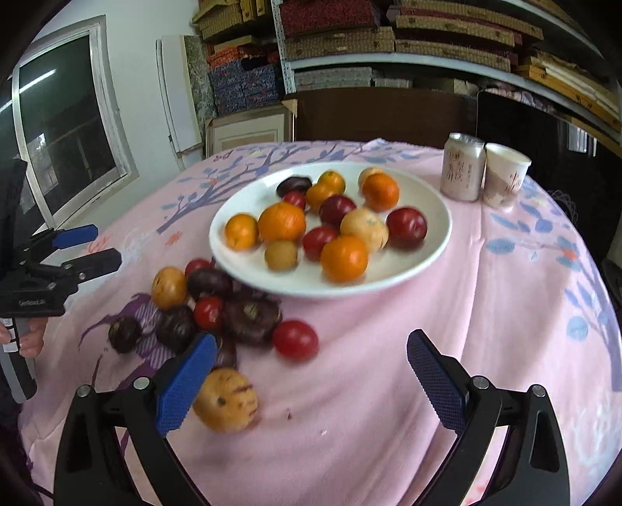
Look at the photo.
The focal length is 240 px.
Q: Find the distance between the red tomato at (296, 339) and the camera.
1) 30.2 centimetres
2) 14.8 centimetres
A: 2
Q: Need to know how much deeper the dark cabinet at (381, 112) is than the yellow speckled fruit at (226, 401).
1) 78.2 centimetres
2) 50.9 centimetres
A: 1
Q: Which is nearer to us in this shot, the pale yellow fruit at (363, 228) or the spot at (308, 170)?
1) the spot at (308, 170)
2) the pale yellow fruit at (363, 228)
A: 2
